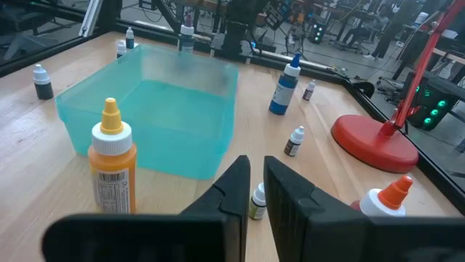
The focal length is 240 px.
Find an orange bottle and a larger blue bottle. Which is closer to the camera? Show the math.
Orange bottle: at (112, 152), depth ≈ 16.6 cm
Larger blue bottle: at (288, 80), depth ≈ 43.1 cm
Depths: 16.6 < 43.1
Closer: orange bottle
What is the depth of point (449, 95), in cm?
301.8
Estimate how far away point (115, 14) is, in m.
0.663
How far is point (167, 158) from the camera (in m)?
0.259
